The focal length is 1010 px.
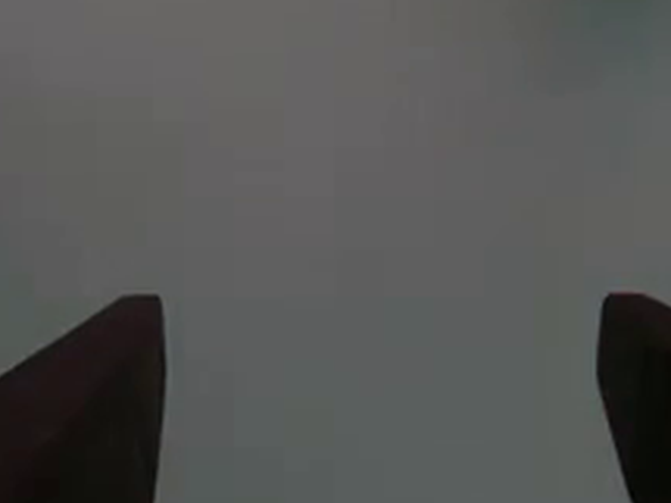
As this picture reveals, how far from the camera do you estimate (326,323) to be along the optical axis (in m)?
0.306

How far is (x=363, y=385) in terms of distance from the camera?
28.9 cm

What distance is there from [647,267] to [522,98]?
0.113 metres

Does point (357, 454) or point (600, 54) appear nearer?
point (357, 454)

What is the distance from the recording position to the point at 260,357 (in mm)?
291

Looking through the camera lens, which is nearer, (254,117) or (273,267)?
(273,267)

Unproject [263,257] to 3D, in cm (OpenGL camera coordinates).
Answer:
(-2.3, -0.2, -32.5)

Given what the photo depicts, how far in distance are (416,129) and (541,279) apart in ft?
0.305

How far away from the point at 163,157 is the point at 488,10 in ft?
0.733

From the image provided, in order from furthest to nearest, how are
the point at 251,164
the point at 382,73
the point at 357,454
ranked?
the point at 382,73 → the point at 251,164 → the point at 357,454

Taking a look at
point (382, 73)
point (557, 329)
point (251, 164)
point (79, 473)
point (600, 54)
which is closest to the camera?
point (79, 473)

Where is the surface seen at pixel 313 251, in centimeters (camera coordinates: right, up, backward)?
(-0.8, 0.0, -33.3)

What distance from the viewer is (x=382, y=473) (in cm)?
26.6

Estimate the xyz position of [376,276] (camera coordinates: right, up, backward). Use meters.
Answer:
(0.013, -0.007, -0.328)

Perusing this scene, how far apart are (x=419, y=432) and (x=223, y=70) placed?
199 millimetres

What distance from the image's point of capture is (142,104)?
0.385 metres

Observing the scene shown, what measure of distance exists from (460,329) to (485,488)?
6.0 centimetres

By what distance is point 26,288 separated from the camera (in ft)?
0.969

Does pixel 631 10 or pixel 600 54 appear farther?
pixel 631 10

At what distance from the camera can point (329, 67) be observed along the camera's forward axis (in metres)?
0.434

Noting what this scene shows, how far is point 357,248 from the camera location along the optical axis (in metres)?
0.338

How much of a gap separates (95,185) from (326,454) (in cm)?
13.1

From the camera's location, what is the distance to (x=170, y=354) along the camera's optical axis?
0.286 m
